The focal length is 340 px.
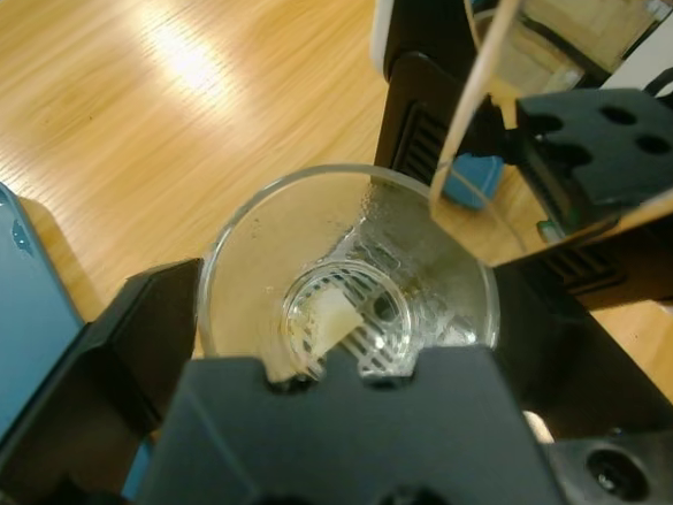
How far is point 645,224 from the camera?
6.9 centimetres

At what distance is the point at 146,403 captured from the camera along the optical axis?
0.080m

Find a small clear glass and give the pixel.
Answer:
[344,278]

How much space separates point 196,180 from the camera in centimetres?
21.2

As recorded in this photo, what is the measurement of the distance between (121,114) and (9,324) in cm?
14.1

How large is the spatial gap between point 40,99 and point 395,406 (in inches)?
11.69

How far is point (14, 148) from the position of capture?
21.5 centimetres

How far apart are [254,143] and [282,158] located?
0.067 ft

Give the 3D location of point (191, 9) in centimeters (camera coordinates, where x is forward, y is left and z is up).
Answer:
(25.5, 10.3, 17.1)

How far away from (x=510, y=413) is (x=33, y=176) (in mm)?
274

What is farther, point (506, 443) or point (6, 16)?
point (6, 16)

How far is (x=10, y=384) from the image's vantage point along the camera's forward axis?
168 millimetres

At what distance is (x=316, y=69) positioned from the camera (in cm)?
24.1

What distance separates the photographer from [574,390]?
7.3cm

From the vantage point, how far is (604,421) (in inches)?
2.57

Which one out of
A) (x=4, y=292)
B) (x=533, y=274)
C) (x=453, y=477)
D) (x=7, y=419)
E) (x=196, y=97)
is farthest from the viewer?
(x=196, y=97)

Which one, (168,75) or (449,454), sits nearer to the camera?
(449,454)

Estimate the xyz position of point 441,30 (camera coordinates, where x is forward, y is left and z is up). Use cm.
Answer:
(8.1, -2.3, 4.9)
